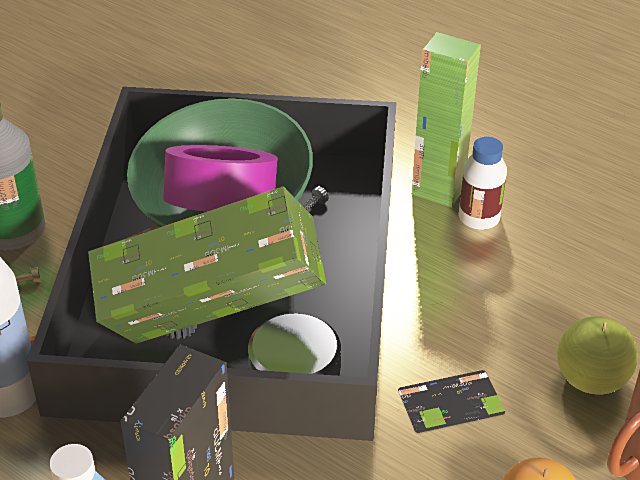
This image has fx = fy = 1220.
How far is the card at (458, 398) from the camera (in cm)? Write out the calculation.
True size ≈ 8.5 cm
Edge pixels: (406, 410), (495, 391)
Size in pixels = sqrt((495 - 406)^2 + (410 - 391)^2) = 91 px
Distance from the camera = focal length * true size / size in pixels = 1220 * 8.5 / 91 = 114.0 cm
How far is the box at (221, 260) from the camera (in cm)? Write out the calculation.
True size ≈ 20.9 cm
Edge pixels: (94, 300), (315, 231)
Size in pixels = sqrt((315 - 94)^2 + (300 - 231)^2) = 232 px
Distance from the camera = focal length * true size / size in pixels = 1220 * 20.9 / 232 = 109.9 cm
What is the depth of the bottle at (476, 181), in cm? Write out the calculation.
True size ≈ 4.4 cm
Edge pixels: (462, 180), (504, 185)
Size in pixels = sqrt((504 - 462)^2 + (185 - 180)^2) = 42 px
Distance from the camera = focal length * true size / size in pixels = 1220 * 4.4 / 42 = 127.8 cm
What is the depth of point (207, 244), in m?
1.080
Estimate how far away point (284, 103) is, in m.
1.324
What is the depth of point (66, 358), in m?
1.049
